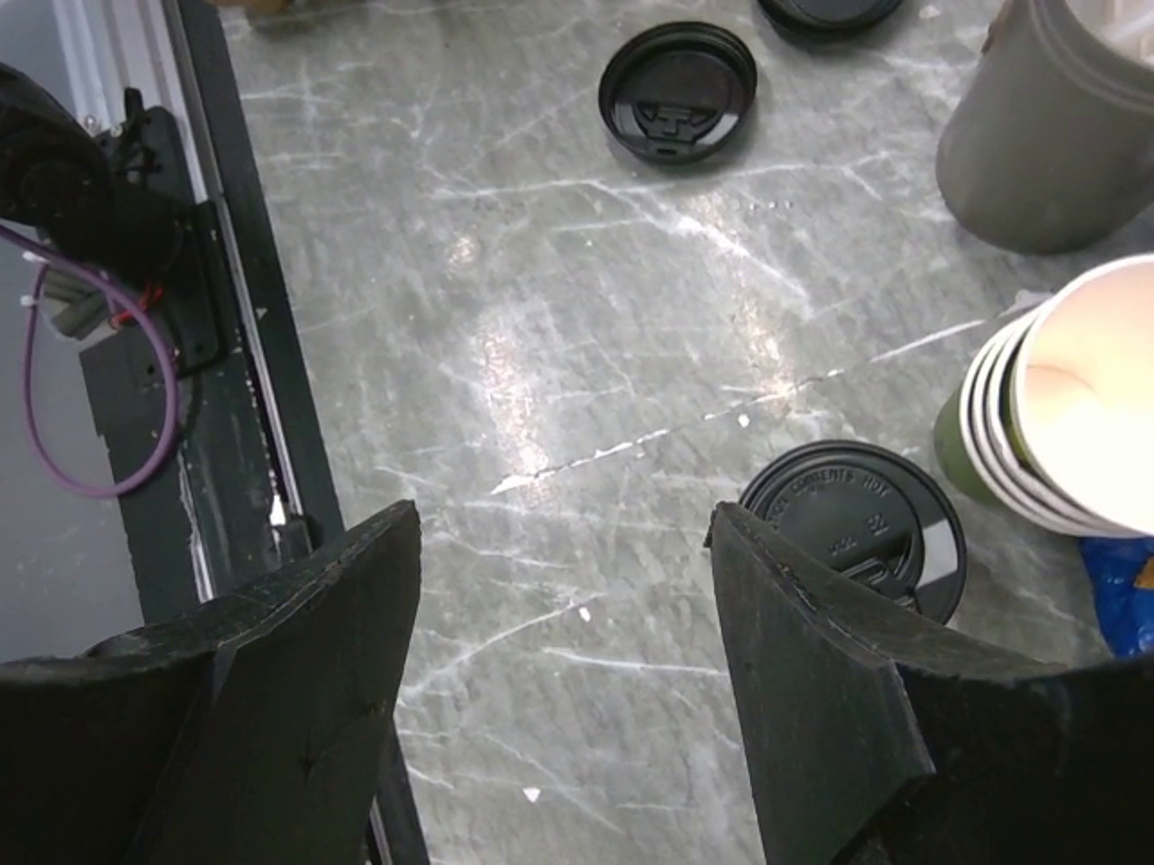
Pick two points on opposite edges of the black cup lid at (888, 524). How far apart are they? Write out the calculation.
Actual size ~ 8.1 cm
Opposite edges: (773, 459), (966, 569)
Size in pixels = sqrt((966 - 773)**2 + (569 - 459)**2) = 222 px
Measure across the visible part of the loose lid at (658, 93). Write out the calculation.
Actual size ~ 9.1 cm
Opposite edges: (599, 93), (754, 93)
Size in pixels = 754 - 599 = 155 px
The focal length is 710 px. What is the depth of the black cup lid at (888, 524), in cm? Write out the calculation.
Depth = focal length * actual size / size in pixels = 710 * 8.1 / 222 = 25.9 cm
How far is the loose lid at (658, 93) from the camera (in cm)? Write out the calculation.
Depth = focal length * actual size / size in pixels = 710 * 9.1 / 155 = 41.7 cm
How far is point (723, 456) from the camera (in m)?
0.401
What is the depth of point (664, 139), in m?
0.422
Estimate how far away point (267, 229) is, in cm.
48.7
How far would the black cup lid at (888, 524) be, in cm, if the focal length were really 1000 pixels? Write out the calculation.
Depth = focal length * actual size / size in pixels = 1000 * 8.1 / 222 = 36.5 cm
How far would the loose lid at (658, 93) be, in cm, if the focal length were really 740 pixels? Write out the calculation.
Depth = focal length * actual size / size in pixels = 740 * 9.1 / 155 = 43.4 cm
